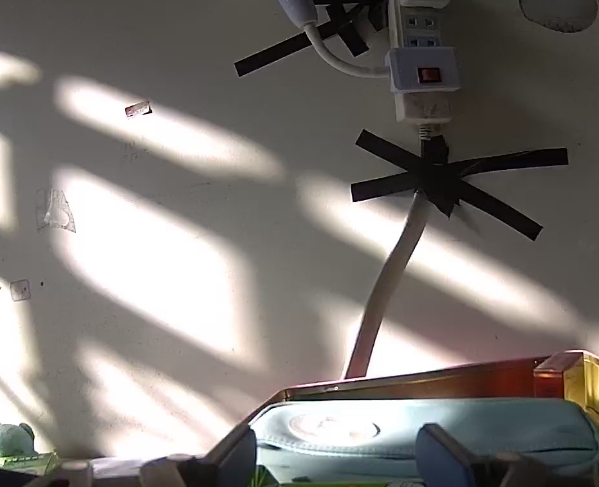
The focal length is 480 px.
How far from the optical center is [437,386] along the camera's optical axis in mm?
425

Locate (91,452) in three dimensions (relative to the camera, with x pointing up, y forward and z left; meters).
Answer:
(-0.248, 0.517, 0.267)

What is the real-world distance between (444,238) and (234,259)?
21.6cm

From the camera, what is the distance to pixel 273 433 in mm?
278

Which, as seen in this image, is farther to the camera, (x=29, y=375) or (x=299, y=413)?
(x=29, y=375)

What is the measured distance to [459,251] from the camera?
0.466 meters

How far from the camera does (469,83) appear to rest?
468 millimetres

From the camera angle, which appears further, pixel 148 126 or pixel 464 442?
pixel 148 126

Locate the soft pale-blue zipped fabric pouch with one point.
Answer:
(453, 419)

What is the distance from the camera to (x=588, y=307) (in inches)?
17.61

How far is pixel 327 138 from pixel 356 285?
0.154 metres

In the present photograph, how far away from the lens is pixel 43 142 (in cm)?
52.7

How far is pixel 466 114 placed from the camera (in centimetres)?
46.8

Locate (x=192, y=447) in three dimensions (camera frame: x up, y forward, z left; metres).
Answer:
(-0.226, 0.499, 0.126)

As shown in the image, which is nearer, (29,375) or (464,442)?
(464,442)

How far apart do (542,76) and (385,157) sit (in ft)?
0.673

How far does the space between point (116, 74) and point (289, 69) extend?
0.207m

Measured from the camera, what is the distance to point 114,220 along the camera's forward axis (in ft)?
1.682
